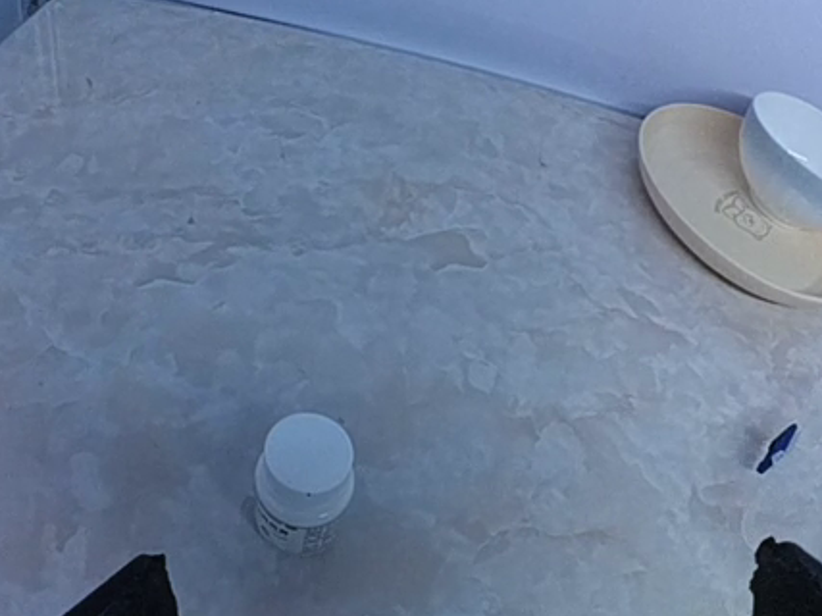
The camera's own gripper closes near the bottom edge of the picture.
Input: Along the tool's pointing axis, how far past the tip is the small white bottle at <303, 478> (millimetres)? Return JSON.
Output: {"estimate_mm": 85}
Input: Could you tell me how far to the left or right the small white bottle at <303, 478> is from the fingers (millimetres)? Return JSON. Count right as positive.
Output: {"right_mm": -47}
